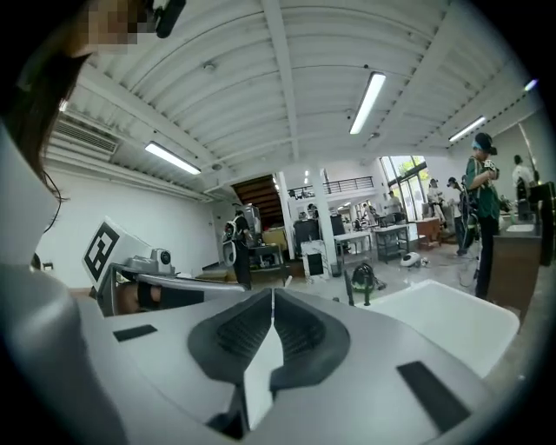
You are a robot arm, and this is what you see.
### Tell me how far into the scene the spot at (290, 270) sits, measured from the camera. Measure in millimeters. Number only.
2919

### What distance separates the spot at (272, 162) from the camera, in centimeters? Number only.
293.8

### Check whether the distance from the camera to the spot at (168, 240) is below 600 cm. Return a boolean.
True

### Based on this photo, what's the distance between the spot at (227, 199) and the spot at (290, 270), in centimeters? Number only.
317.6

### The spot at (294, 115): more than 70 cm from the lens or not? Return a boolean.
True

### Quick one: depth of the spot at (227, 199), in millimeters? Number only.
4376

